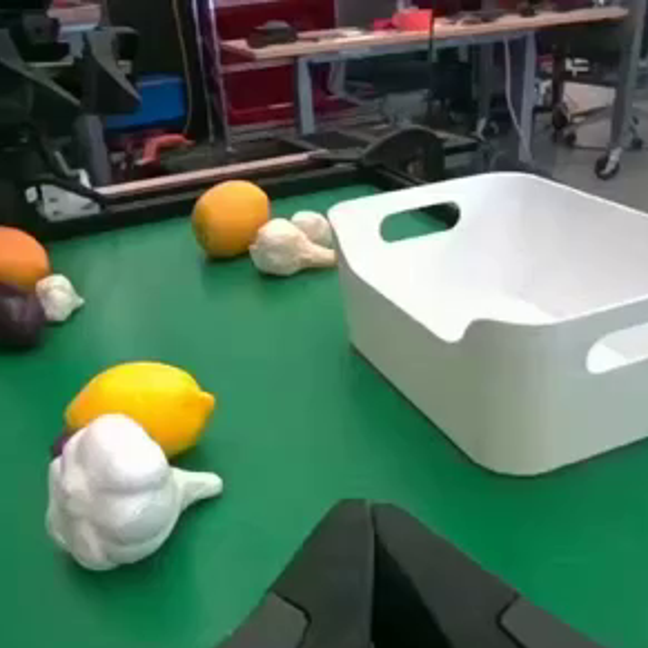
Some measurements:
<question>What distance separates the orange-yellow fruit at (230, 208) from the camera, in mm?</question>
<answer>574</answer>
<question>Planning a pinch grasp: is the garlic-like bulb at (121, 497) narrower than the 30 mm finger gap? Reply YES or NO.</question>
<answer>NO</answer>
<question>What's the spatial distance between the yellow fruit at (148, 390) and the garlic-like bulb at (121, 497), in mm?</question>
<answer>76</answer>
